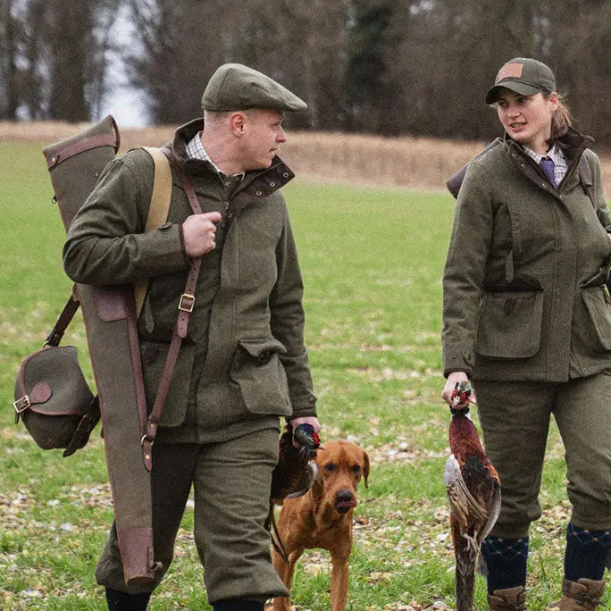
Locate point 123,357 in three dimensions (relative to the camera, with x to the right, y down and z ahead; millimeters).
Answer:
(-680, 195, 4215)

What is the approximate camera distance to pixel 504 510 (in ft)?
15.7

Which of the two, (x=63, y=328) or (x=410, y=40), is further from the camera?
(x=410, y=40)

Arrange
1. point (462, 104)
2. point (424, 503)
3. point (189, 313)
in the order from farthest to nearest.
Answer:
point (462, 104) → point (424, 503) → point (189, 313)

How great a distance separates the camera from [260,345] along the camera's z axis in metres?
4.26

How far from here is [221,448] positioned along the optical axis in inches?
166

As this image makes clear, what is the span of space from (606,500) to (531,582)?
1.65 m

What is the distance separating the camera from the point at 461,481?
4551 mm

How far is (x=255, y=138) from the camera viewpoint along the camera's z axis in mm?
4323

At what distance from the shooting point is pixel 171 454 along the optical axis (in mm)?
4269

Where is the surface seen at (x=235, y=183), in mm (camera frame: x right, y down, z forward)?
(-275, -480, 4367)

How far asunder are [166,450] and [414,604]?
2123 millimetres

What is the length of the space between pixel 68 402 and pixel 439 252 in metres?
21.5

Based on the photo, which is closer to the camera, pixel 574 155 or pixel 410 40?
pixel 574 155

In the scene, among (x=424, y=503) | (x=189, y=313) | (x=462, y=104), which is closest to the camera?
(x=189, y=313)

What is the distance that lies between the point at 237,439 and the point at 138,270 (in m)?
0.74

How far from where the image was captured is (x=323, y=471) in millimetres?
5203

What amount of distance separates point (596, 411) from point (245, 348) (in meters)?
1.52

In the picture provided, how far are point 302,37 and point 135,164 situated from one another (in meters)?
74.9

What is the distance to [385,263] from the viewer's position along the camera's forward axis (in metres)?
23.2

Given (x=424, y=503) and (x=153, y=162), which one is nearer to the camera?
(x=153, y=162)

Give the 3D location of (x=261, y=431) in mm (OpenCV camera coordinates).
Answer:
(-168, 482, 4272)

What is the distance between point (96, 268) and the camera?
4.13 m
